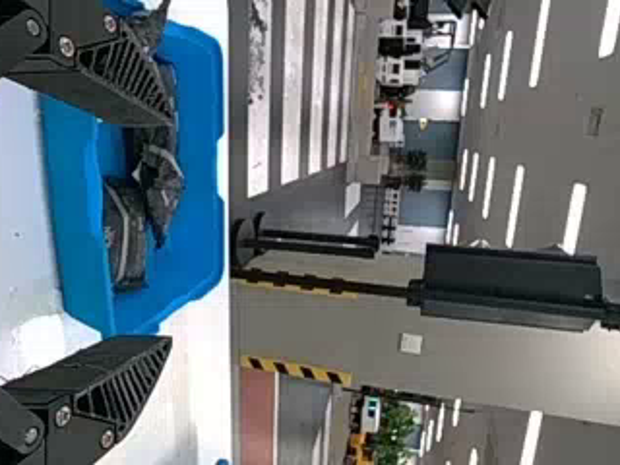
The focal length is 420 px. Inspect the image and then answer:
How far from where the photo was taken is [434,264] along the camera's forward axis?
72.30 inches

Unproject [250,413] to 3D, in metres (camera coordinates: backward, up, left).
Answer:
(-3.318, -1.433, 0.465)

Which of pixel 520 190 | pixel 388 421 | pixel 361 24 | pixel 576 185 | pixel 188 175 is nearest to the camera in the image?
pixel 188 175

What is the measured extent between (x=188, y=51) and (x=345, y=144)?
6183 millimetres

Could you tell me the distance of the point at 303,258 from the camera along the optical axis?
3.11 m

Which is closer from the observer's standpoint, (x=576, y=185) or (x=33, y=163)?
(x=33, y=163)

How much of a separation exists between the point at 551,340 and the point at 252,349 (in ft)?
6.25

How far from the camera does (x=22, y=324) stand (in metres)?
0.38

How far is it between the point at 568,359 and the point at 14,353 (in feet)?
9.21

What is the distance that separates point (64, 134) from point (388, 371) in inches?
105.33

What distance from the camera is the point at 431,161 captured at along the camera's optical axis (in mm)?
10932

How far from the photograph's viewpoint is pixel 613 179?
342.9cm

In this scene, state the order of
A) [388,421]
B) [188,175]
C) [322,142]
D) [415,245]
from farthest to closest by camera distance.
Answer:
1. [415,245]
2. [388,421]
3. [322,142]
4. [188,175]

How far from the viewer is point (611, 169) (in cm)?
349.9

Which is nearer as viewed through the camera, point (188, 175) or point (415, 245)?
point (188, 175)

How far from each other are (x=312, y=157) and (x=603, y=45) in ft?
9.79

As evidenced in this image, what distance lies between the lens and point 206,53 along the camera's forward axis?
523 mm

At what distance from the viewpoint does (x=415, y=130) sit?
10.84m

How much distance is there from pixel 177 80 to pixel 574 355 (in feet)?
8.93

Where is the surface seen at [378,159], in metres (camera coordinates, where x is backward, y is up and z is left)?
(-7.737, 1.348, -1.277)

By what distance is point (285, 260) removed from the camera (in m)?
3.04

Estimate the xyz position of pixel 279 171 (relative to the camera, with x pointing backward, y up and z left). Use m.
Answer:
(-3.489, 0.507, 0.246)

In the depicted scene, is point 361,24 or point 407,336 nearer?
point 407,336
